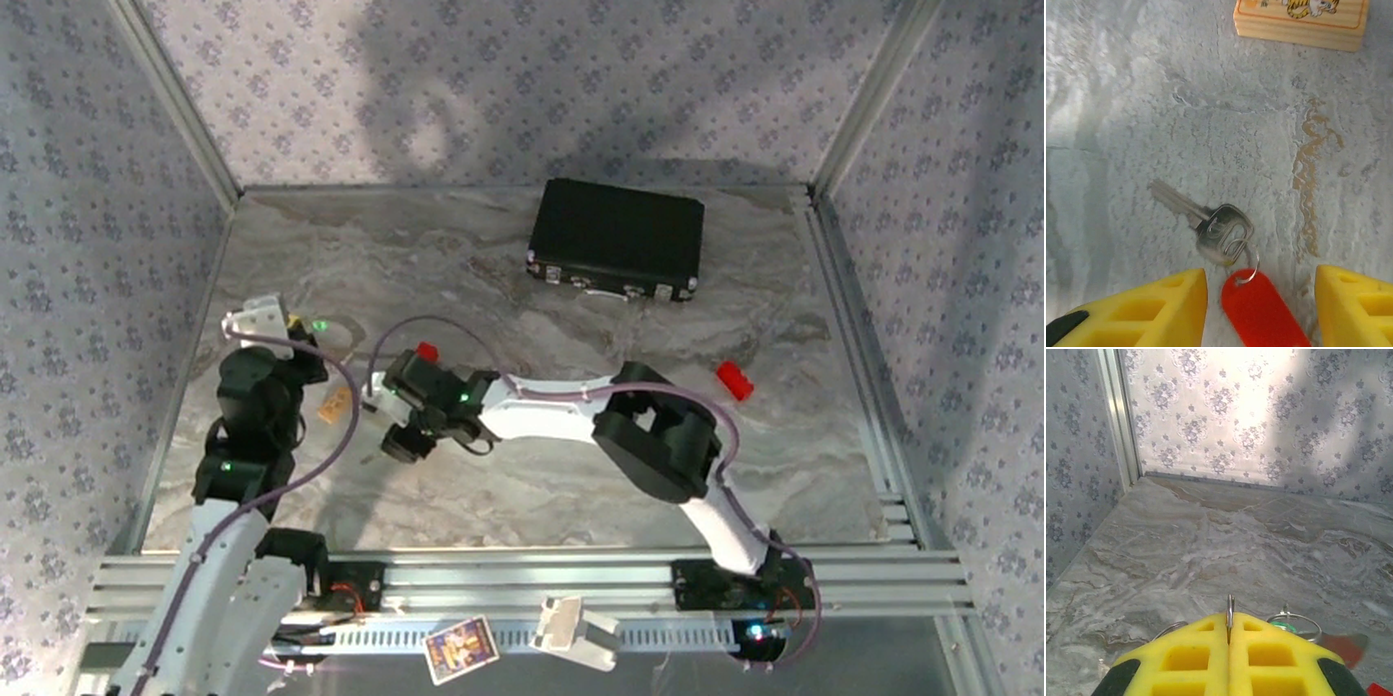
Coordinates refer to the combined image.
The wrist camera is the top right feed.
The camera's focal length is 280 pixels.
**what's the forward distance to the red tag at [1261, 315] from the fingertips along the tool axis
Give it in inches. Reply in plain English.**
The red tag at [1261, 315] is 0.3 inches ahead.

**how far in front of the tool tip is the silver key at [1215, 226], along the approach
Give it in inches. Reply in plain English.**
1.3 inches.

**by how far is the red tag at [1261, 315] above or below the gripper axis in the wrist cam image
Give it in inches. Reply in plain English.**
The red tag at [1261, 315] is 1.1 inches down.

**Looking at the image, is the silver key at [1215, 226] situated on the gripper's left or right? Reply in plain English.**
Left, I think.

